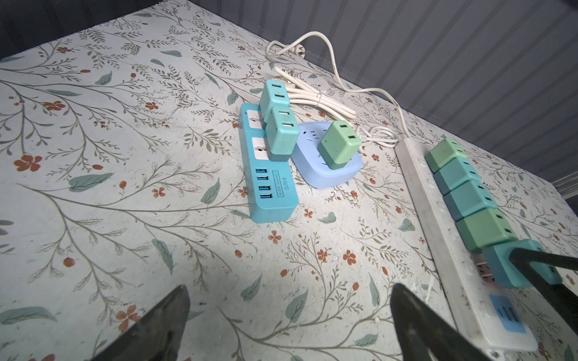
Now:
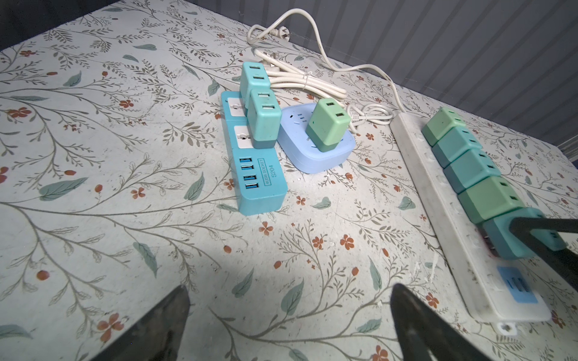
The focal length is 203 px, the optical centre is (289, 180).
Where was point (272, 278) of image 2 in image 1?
[278, 286]
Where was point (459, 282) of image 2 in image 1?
[453, 306]
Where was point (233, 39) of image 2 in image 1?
[252, 53]
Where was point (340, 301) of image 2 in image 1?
[340, 314]
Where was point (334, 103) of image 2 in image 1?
[347, 125]
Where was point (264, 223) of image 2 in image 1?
[273, 232]
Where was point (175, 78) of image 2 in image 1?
[197, 86]
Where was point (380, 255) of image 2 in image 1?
[380, 273]
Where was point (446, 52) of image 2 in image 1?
[451, 84]
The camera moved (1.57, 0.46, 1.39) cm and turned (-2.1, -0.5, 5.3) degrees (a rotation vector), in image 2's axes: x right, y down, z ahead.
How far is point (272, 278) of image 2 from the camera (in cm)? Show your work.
Same point in image 1: (278, 286)
Lens distortion: small, but non-square pixels can throw off triangulation
Depth ≈ 18.8 cm
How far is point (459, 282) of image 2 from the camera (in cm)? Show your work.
Same point in image 1: (453, 306)
Lens distortion: small, but non-square pixels can throw off triangulation
Depth ≈ 23.3 cm
